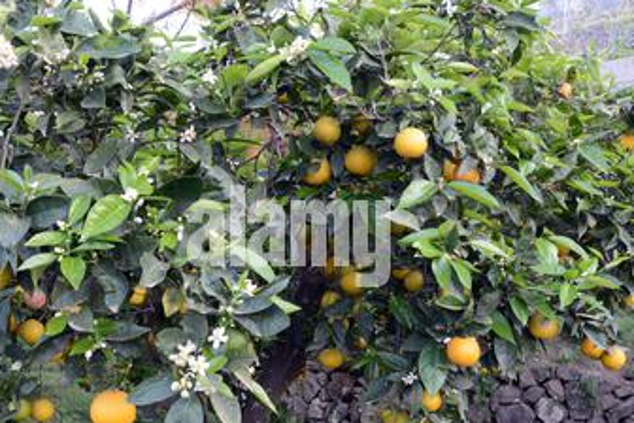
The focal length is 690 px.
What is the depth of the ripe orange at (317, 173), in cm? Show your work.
Opposite edges: (306, 183), (330, 162)
True size ≈ 7.1 cm
Apparent size = √((330 - 306)² + (183 - 162)²) = 32 px
Depth = focal length × true size / apparent size = 690 × 7.1 / 32 = 153.1 cm
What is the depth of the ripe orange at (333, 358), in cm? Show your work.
Opposite edges: (317, 358), (345, 358)
True size ≈ 7.2 cm
Apparent size = 345 - 317 = 28 px
Depth = focal length × true size / apparent size = 690 × 7.2 / 28 = 177.4 cm
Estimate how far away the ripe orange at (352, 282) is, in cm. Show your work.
Opposite edges: (351, 270), (351, 295)
True size ≈ 5.8 cm
Apparent size = 295 - 270 = 25 px
Depth = focal length × true size / apparent size = 690 × 5.8 / 25 = 160.1 cm
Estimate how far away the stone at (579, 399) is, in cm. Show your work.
Opposite edges: (580, 384), (580, 420)
True size ≈ 19.3 cm
Apparent size = 420 - 384 = 36 px
Depth = focal length × true size / apparent size = 690 × 19.3 / 36 = 369.9 cm
